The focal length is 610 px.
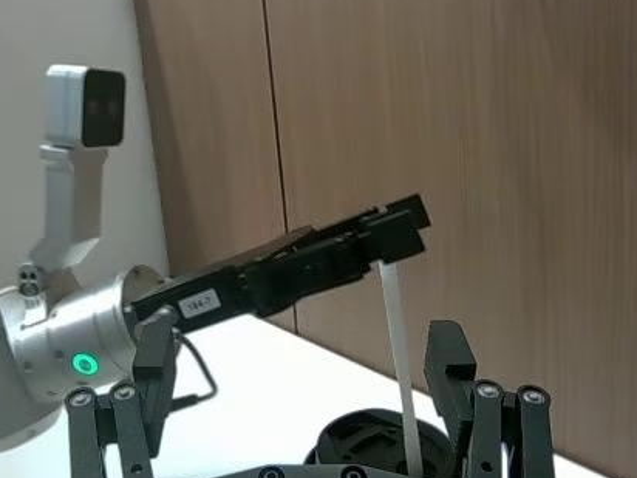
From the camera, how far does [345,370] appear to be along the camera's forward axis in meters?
0.65

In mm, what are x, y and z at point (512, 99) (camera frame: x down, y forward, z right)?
(-100, 444, 137)

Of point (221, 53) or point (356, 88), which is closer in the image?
point (356, 88)

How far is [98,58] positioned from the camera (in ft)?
2.90

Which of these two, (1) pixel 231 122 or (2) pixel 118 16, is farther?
(2) pixel 118 16

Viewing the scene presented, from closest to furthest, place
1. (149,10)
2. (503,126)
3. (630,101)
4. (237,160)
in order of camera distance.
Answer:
1. (630,101)
2. (503,126)
3. (237,160)
4. (149,10)

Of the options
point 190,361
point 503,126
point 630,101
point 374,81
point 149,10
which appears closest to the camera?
point 630,101

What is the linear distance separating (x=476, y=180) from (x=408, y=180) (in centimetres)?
7.1

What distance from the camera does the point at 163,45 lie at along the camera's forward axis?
33.48 inches

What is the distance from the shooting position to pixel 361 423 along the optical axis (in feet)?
1.14

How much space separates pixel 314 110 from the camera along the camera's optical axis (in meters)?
0.62

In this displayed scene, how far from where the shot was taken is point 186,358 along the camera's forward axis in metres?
0.70

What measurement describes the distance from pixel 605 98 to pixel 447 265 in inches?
7.52

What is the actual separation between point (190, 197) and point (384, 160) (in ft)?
1.36

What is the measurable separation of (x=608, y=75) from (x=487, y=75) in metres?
0.09

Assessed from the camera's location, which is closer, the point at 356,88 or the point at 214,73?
the point at 356,88

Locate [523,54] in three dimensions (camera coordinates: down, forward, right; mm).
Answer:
(-127, 428, 140)

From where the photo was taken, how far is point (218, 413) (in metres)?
0.57

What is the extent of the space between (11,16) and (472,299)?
0.71m

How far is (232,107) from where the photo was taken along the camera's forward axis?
74.2 centimetres

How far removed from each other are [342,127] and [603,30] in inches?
10.21

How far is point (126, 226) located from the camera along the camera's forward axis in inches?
37.71

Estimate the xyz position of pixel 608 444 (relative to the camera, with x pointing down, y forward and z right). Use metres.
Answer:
(0.146, 0.458, 0.204)
